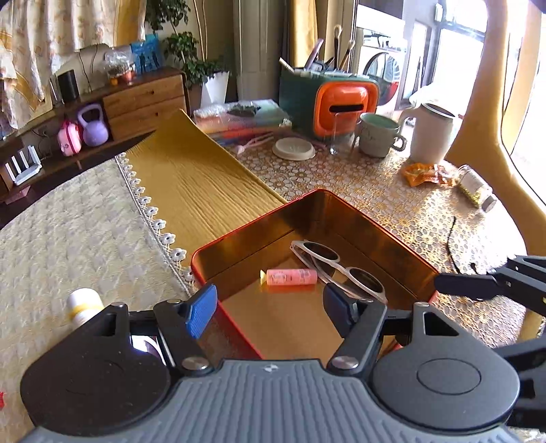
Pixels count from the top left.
Depth ordering question: the spot at pixel [475, 156] in front of the spot at pixel [316, 275] relative to the camera? (yes/no)
Answer: no
Which one is closer up, the spot at pixel [357, 77] or the spot at pixel [191, 102]?
Answer: the spot at pixel [357, 77]
Give me the range from the camera to the spot at pixel [368, 287].
Answer: 9.4 inches
dist the spot at pixel [316, 275] to the spot at pixel [478, 331]?
Answer: 9.2 inches
Estimate the distance between the camera and the spot at pixel [478, 331].
Answer: 8.7 inches
